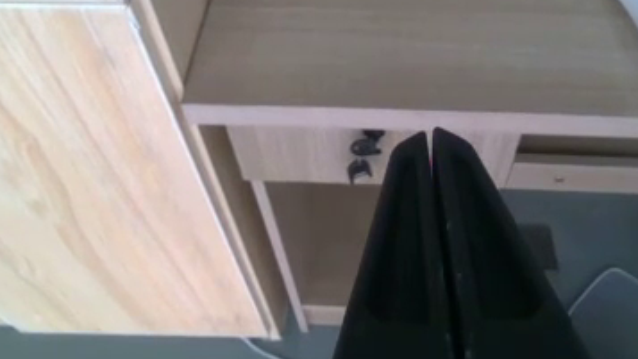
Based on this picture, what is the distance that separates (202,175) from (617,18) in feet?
1.449

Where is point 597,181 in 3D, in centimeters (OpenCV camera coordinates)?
(28.4, 0.3, 58.9)

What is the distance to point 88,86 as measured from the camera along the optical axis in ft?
1.716

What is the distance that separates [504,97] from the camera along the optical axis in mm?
510

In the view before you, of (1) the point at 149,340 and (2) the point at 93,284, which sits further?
(1) the point at 149,340

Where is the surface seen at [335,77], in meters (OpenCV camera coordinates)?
(0.015, -0.090, 0.533)

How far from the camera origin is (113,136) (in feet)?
1.900

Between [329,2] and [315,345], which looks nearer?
[329,2]

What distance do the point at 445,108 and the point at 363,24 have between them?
12.6 centimetres

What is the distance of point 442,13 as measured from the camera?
1.886 ft

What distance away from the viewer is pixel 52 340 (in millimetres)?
1146

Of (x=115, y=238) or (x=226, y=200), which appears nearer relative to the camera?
(x=226, y=200)

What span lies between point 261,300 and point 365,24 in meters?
0.500

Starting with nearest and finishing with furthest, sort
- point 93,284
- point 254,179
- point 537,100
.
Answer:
point 537,100 → point 254,179 → point 93,284

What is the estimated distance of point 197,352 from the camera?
1.105 m

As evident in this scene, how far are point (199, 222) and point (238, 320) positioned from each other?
30.1 cm

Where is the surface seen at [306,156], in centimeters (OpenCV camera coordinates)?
(-1.2, -2.2, 58.8)

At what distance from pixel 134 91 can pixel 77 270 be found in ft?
1.337

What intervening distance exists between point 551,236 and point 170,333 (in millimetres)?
723

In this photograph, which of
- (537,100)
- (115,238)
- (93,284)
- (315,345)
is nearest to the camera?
(537,100)

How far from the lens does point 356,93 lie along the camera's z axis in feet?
1.707

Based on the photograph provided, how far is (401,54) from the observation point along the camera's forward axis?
0.545 m

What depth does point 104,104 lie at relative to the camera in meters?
0.542
